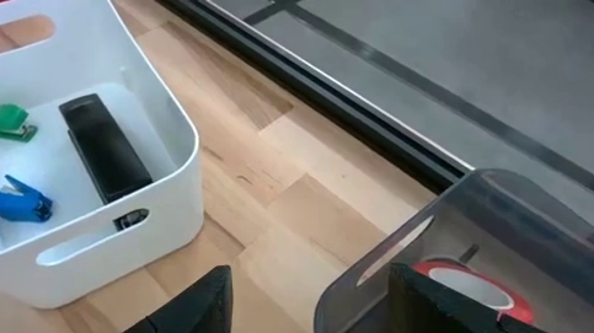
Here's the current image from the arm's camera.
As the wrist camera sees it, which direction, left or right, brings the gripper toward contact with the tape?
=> right
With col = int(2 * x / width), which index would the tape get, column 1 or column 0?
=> column 1
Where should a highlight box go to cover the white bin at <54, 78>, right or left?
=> left
